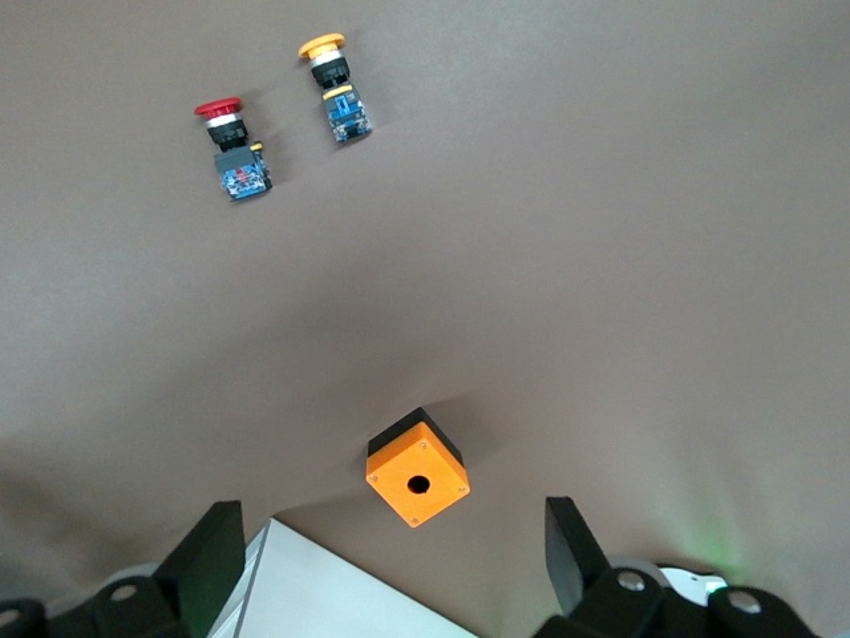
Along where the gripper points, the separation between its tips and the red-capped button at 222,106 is 26.9 cm.
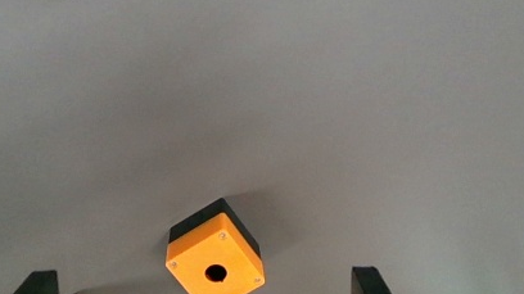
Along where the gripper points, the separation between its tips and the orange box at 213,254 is 31.1 cm.
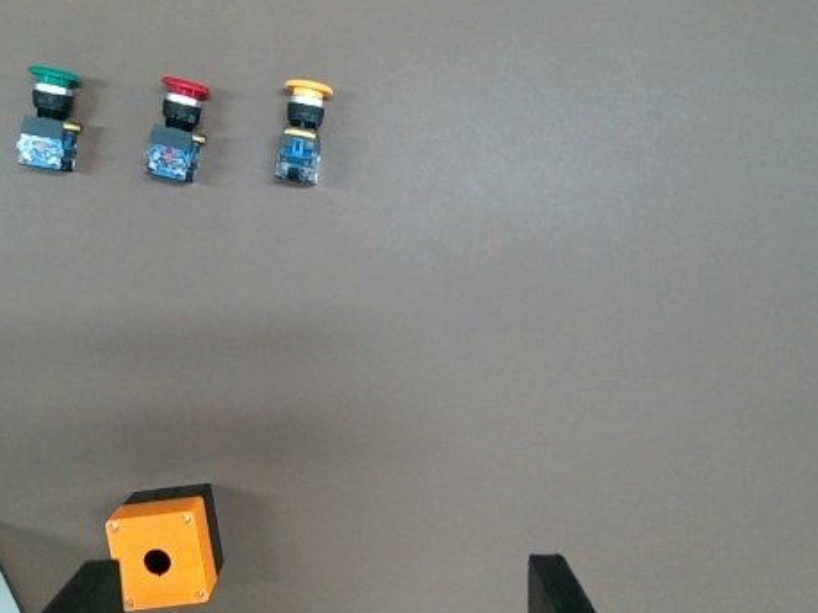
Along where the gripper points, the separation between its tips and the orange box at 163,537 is 36.5 cm.
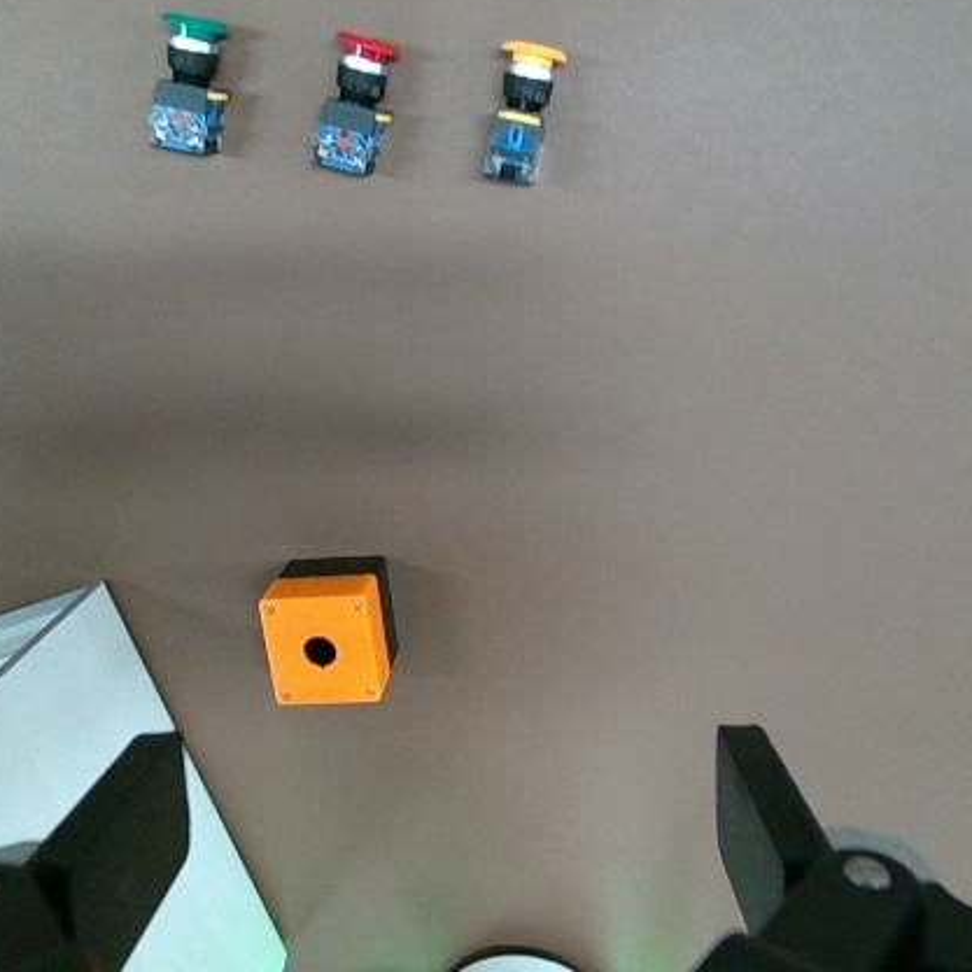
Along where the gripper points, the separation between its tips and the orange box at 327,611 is 40.6 cm.
